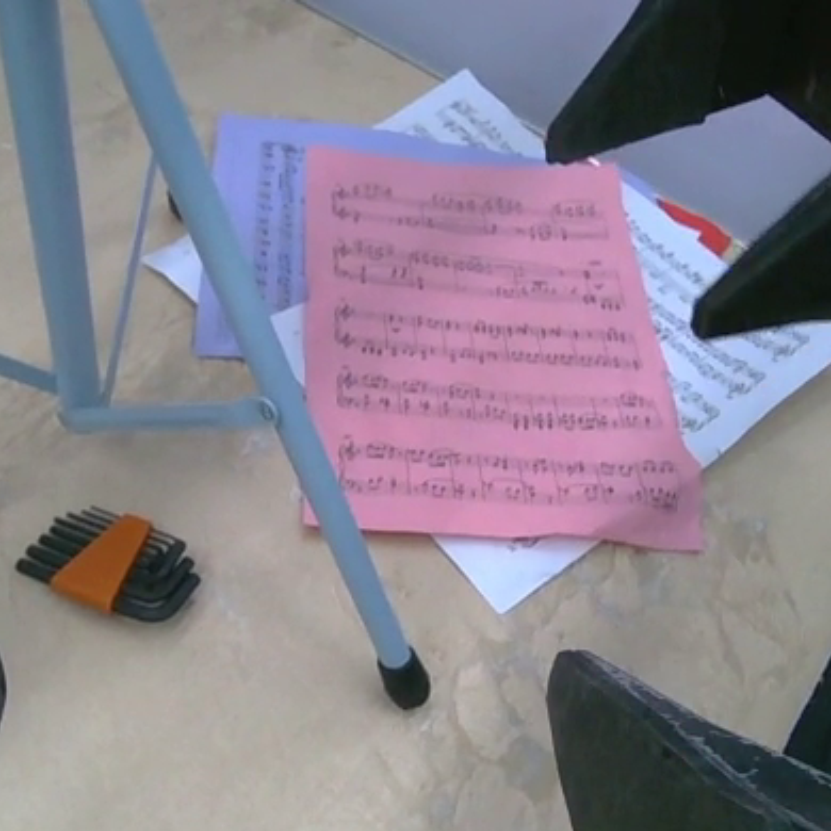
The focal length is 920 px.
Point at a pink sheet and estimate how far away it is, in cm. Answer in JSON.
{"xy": [491, 341], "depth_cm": 53.2}
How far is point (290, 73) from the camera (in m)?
0.664
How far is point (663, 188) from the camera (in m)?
0.658
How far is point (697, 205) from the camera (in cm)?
64.5
